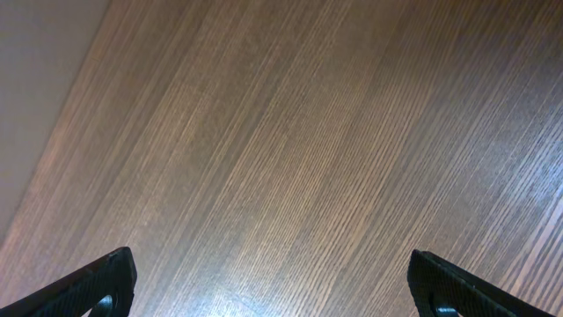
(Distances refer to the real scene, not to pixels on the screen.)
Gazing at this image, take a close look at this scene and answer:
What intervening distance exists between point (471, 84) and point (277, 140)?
0.598 feet

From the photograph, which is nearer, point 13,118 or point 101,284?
point 101,284

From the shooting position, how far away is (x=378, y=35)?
27.6 cm

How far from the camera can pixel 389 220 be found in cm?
25.5

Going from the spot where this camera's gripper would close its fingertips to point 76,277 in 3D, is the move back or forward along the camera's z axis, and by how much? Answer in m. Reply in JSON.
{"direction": "back", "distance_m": 0.026}

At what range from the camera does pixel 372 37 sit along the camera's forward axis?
277mm

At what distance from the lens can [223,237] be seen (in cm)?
29.3

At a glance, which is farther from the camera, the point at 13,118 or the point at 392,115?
the point at 13,118

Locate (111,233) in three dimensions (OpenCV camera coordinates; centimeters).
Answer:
(-19.4, 8.8, 32.8)

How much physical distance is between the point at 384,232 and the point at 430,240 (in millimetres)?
38

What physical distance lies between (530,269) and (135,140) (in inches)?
15.68

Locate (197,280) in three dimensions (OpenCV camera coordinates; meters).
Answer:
(-0.085, 0.128, 0.296)

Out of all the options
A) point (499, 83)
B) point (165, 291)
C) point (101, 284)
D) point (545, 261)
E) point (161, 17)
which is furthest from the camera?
point (161, 17)

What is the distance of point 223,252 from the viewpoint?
0.957ft

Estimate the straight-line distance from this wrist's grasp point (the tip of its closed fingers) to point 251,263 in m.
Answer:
0.203

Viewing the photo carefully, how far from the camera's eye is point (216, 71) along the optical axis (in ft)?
1.038

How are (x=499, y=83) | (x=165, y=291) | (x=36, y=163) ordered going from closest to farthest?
(x=499, y=83) → (x=165, y=291) → (x=36, y=163)

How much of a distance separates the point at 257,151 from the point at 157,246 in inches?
6.00

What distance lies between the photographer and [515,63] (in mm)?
244

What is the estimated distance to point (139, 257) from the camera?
0.316 metres

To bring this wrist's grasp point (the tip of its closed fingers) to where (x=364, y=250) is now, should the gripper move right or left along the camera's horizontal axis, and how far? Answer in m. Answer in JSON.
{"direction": "right", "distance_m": 0.078}

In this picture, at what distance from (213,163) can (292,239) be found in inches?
4.50

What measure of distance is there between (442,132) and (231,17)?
9.81 inches

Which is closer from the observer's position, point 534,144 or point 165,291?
point 534,144

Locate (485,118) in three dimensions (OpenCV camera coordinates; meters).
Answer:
(0.179, -0.034, 0.245)

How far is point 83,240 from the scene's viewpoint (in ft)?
1.105

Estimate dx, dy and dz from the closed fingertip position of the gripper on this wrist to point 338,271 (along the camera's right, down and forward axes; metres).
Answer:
(0.055, 0.070, 0.167)
